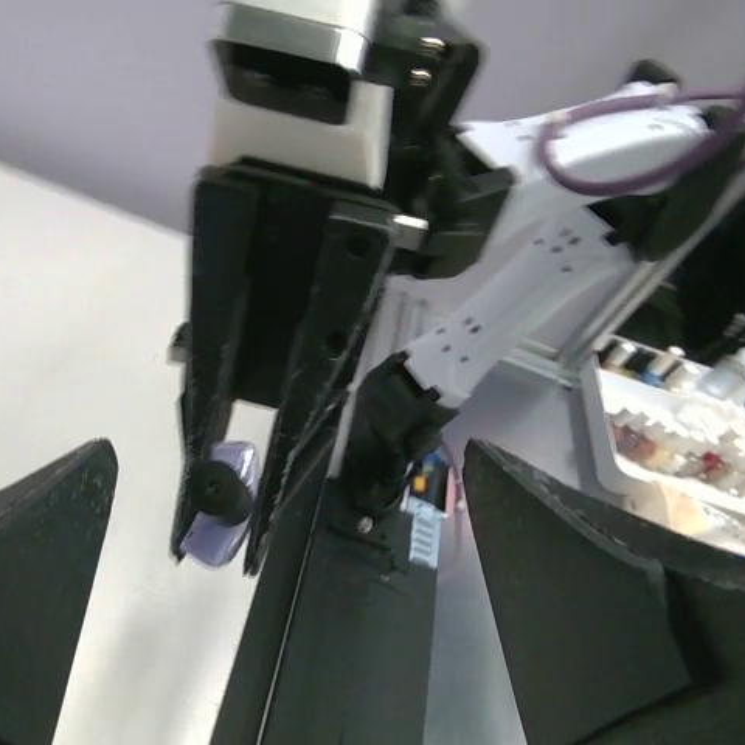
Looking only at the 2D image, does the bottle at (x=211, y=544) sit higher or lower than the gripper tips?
The bottle at (x=211, y=544) is lower in the 2D image.
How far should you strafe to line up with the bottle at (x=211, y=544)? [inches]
Approximately 1.0 in left.
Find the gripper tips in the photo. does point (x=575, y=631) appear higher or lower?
Point (x=575, y=631) is lower in the photo.
